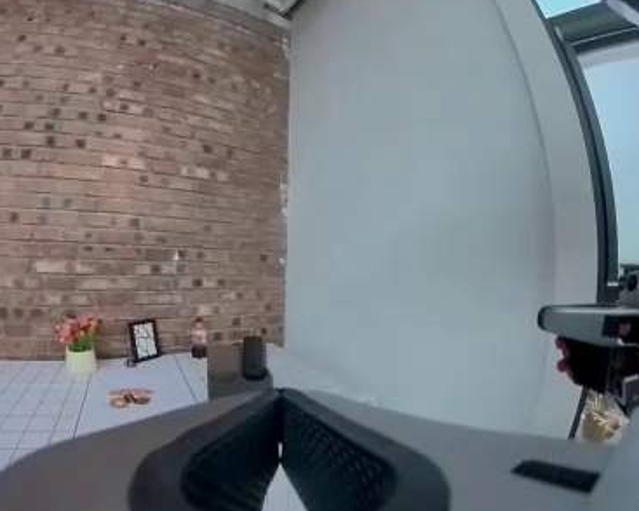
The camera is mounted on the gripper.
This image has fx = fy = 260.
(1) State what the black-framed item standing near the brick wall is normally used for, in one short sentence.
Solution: It looks like a picture frame, which is normally used to display a photo or artwork.
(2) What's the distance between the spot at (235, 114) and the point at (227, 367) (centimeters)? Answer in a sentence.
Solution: From the spot at (235, 114) to the point at (227, 367) it is 110.8 centimeters.
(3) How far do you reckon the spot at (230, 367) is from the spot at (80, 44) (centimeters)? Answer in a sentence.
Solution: The Euclidean distance from the spot at (230, 367) to the spot at (80, 44) measures 141.0 centimeters.
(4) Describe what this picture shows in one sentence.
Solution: A gripper with dark jaws is in front of a white tiled surface holding a potted bouquet, a black picture frame and a small bottle, with a brick wall and a plain pale wall behind.
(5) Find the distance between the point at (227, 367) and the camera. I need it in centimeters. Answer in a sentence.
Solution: The point at (227, 367) lies at roughly 62.3 centimeters from the camera.
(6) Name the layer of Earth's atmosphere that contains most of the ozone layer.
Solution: The stratosphere
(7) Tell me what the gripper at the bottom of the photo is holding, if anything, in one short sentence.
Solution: The gripper doesn't appear to be holding anything.
